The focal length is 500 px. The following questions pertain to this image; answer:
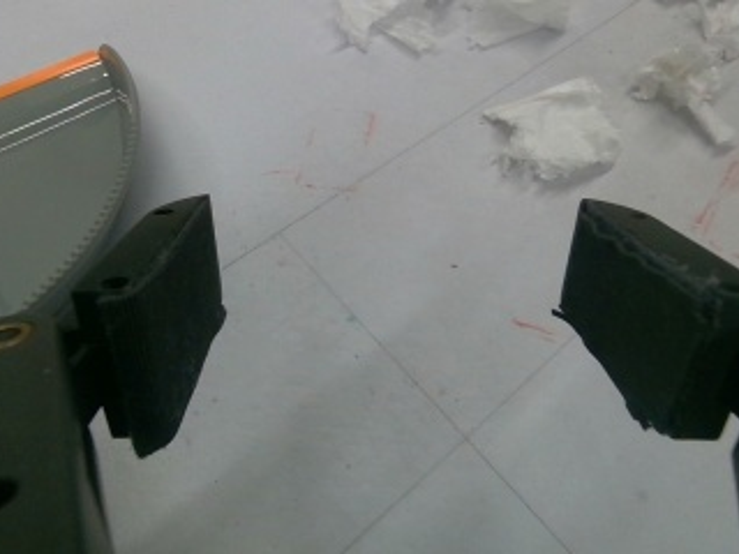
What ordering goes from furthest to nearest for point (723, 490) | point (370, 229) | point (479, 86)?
point (479, 86) → point (370, 229) → point (723, 490)

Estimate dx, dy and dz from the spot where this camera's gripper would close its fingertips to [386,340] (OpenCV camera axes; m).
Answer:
(0.002, 0.025, 0.051)

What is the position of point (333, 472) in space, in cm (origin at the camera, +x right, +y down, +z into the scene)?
(-1.0, 5.4, 13.8)

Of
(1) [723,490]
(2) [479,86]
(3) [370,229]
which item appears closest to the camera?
(1) [723,490]

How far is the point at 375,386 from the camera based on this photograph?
15.1 cm

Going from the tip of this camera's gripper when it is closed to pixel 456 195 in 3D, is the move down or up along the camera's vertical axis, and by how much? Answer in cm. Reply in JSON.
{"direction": "up", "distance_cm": 2.6}

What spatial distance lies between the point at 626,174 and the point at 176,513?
190mm

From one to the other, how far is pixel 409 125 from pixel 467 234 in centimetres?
5.7

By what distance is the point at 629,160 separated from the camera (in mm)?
194

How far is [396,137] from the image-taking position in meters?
0.202

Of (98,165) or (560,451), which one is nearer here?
(560,451)

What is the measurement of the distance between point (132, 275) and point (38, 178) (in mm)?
153

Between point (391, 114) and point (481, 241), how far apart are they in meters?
0.071

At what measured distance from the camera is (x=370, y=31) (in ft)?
0.766

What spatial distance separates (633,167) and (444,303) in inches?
3.77

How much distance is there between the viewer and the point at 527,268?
17.0 cm

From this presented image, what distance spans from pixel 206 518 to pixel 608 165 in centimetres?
18.2

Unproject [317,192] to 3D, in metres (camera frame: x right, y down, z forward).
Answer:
(-0.020, -0.032, 0.188)

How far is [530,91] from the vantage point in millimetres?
215

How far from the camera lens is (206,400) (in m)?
0.149

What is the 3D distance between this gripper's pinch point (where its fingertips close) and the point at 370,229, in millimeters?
73

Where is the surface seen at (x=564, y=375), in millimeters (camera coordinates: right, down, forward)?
(59, 30, 152)

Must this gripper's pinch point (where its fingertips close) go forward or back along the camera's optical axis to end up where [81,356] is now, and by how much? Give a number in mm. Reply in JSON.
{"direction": "back", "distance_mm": 35}

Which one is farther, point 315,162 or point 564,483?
point 315,162

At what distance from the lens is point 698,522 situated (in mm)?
131

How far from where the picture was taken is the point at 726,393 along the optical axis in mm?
78

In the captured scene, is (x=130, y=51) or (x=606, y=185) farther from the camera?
(x=130, y=51)
